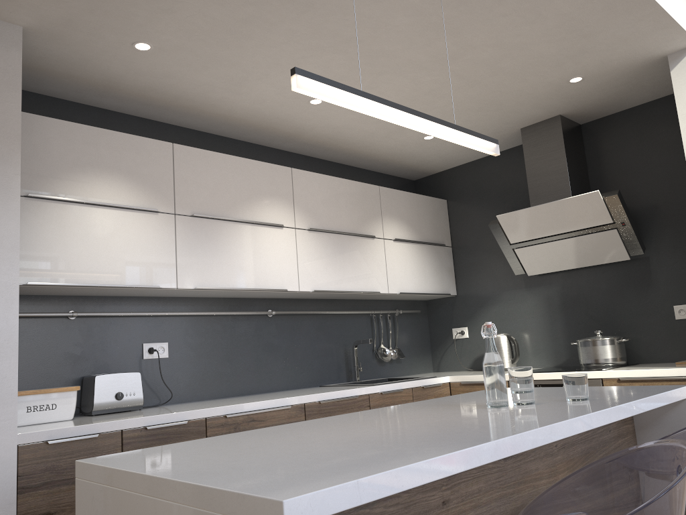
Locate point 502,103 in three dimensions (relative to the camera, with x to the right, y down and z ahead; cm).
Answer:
(98, -95, 367)

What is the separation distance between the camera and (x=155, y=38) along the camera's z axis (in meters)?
2.65

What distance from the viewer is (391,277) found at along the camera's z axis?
168 inches

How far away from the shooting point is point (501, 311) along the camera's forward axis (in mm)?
4497

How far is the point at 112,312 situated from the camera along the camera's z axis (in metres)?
3.11

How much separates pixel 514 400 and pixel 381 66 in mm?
1898

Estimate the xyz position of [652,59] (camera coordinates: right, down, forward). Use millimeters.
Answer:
(1682, -1075, 3225)

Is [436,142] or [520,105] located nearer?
[520,105]

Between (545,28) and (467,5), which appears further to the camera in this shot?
(545,28)

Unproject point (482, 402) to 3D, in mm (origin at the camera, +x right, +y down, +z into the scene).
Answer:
(487, 505, 2080)

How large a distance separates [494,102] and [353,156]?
1.18 metres

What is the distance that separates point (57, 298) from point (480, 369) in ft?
10.0

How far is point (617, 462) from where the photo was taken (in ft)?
5.18

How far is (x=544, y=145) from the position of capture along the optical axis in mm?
3984

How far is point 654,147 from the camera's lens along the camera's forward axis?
12.4ft

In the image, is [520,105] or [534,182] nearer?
[520,105]

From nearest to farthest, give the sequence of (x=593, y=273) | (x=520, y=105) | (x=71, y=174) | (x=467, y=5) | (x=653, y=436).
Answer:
(x=653, y=436)
(x=467, y=5)
(x=71, y=174)
(x=520, y=105)
(x=593, y=273)

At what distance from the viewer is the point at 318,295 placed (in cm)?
395

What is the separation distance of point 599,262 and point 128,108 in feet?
10.1

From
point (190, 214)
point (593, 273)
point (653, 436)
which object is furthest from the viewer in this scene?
point (593, 273)

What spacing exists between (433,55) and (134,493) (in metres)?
2.50

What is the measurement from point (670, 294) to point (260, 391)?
2609 millimetres

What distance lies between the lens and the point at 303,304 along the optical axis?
160 inches
